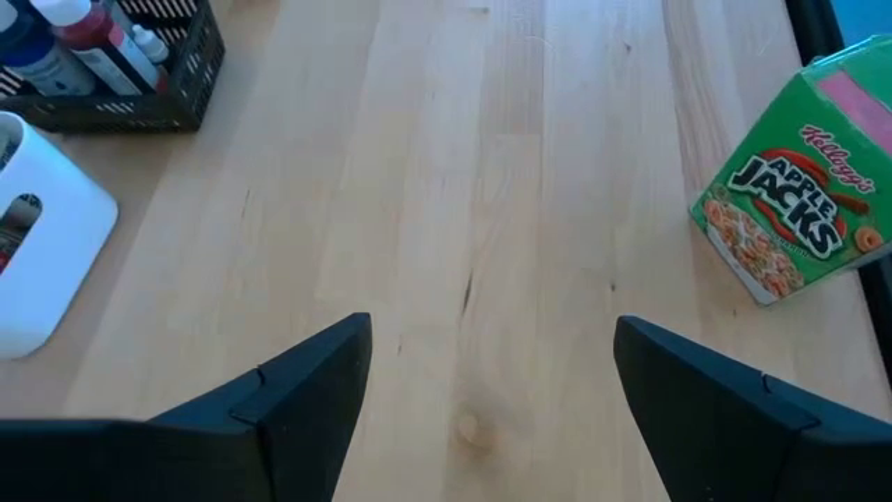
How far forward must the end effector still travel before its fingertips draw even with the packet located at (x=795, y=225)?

0.111 meters from the fingertips.

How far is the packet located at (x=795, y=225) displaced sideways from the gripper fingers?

Around 0.155 meters to the right.

